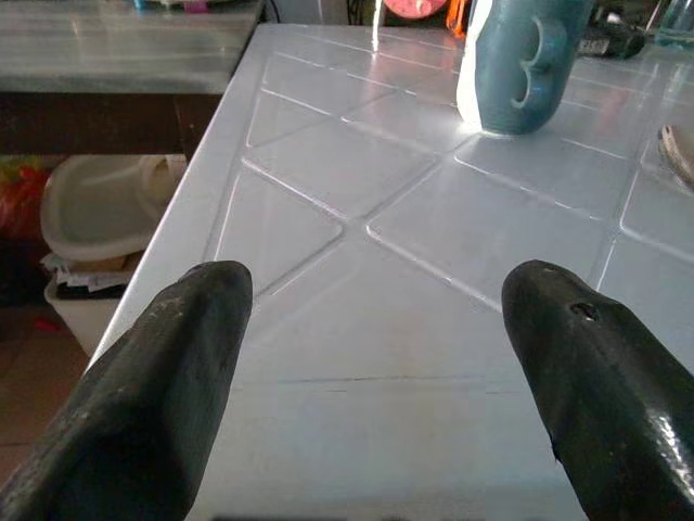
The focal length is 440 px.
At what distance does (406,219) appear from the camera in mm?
221

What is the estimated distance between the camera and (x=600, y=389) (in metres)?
0.064

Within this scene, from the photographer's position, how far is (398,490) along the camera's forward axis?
114mm

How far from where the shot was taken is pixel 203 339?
73 mm

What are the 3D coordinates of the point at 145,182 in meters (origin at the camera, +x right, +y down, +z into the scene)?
(-0.471, -0.173, 1.011)

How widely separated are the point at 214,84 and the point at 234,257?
304 mm

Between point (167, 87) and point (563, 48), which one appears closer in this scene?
point (563, 48)

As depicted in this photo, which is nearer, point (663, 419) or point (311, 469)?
point (663, 419)

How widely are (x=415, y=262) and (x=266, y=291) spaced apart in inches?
2.61

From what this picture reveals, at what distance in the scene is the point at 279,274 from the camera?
0.596ft

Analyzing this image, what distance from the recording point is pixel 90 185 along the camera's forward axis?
99.5 cm

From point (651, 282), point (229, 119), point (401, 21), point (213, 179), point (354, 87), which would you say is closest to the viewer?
point (651, 282)

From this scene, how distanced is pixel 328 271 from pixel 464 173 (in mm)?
129

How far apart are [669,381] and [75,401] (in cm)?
8.1

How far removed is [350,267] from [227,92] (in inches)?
10.61

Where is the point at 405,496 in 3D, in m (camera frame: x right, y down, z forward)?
(0.015, 0.062, 0.113)

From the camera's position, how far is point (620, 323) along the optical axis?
0.069 meters

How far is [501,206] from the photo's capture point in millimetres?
236

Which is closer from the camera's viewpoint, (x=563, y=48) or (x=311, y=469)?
(x=311, y=469)

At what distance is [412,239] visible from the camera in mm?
207

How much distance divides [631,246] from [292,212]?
0.168 meters

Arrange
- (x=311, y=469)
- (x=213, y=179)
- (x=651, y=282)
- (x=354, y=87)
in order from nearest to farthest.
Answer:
(x=311, y=469) → (x=651, y=282) → (x=213, y=179) → (x=354, y=87)

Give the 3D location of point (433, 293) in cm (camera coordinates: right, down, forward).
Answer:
(3.4, 1.4, 17.6)
